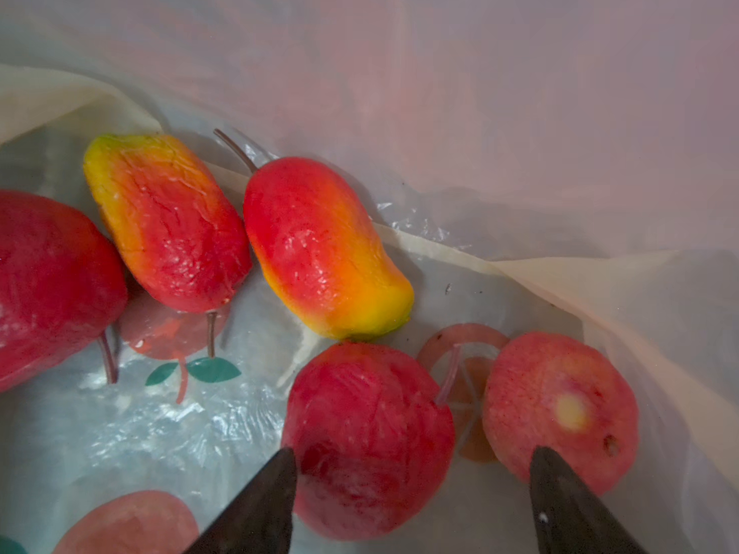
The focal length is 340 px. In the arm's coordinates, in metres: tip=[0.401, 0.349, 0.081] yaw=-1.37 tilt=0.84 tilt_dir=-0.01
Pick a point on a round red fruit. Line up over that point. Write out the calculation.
Round red fruit: pixel (368, 430)
Going straight down, the gripper lands at: (407, 457)
Gap right in the image ≈ -0.012 m
Gap up in the image ≈ 0.007 m
Image right, in the arm's axes = (cos(yaw), sin(yaw)) = (cos(-1.37), sin(-1.37)) = (0.199, -0.980)
Image up, in the arm's axes = (-sin(yaw), cos(yaw)) = (0.980, 0.199)
Move = gap right · image right + gap up · image up = -0.012 · (0.199, -0.980) + 0.007 · (0.980, 0.199) = (0.004, 0.013) m
Target = tip + move = (0.401, 0.349) + (0.004, 0.013) = (0.405, 0.362) m
Length of the move = √(0.004² + 0.013²) = 0.014 m
Lined up before the move (within 0.02 m)? 0.014 < 0.02, so yes
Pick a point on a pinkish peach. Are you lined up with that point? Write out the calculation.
Pinkish peach: pixel (561, 403)
Going straight down, the gripper lands at: (407, 457)
Gap right in the image ≈ 0.058 m
Gap up in the image ≈ 0.015 m
Image right, in the arm's axes = (cos(yaw), sin(yaw)) = (cos(-1.37), sin(-1.37)) = (0.199, -0.980)
Image up, in the arm's axes = (-sin(yaw), cos(yaw)) = (0.980, 0.199)
Move = gap right · image right + gap up · image up = 0.058 · (0.199, -0.980) + 0.015 · (0.980, 0.199) = (0.026, -0.054) m
Target = tip + move = (0.401, 0.349) + (0.026, -0.054) = (0.427, 0.295) m
Length of the move = √(0.026² + (-0.054)²) = 0.060 m
Lined up (within 0.02 m)? 0.060 ≥ 0.02, so no
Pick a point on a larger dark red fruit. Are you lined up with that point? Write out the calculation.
Larger dark red fruit: pixel (23, 293)
Going straight down, the gripper lands at: (407, 457)
Gap right in the image ≈ -0.118 m
Gap up in the image ≈ 0.043 m
Image right, in the arm's axes = (cos(yaw), sin(yaw)) = (cos(-1.37), sin(-1.37)) = (0.199, -0.980)
Image up, in the arm's axes = (-sin(yaw), cos(yaw)) = (0.980, 0.199)
Move = gap right · image right + gap up · image up = -0.118 · (0.199, -0.980) + 0.043 · (0.980, 0.199) = (0.019, 0.124) m
Target = tip + move = (0.401, 0.349) + (0.019, 0.124) = (0.420, 0.473) m
Length of the move = √(0.019² + 0.124²) = 0.125 m
Lined up (within 0.02 m)? 0.125 ≥ 0.02, so no
